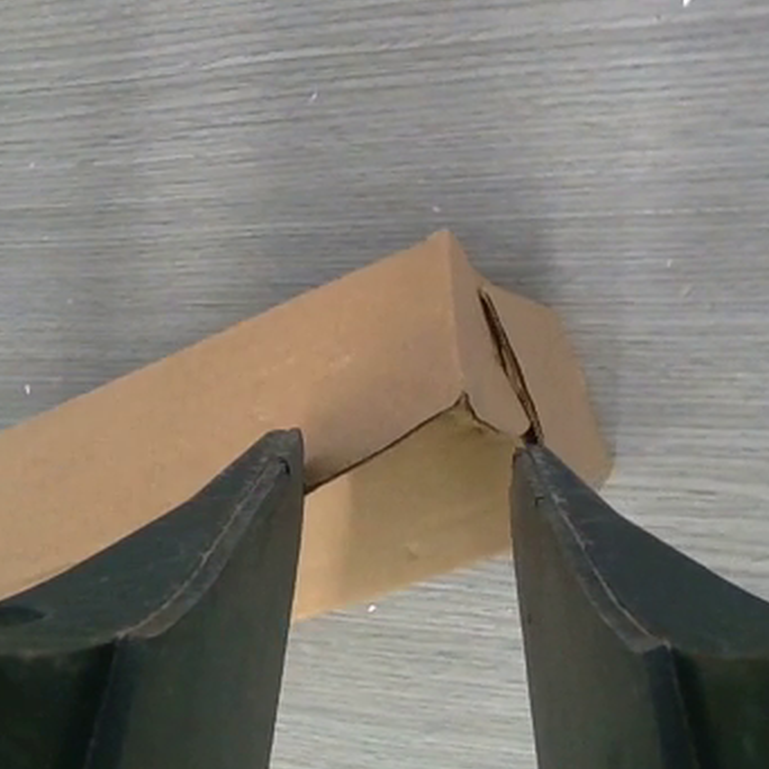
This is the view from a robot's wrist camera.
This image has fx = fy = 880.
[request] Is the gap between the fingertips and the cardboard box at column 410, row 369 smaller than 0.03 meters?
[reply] Yes.
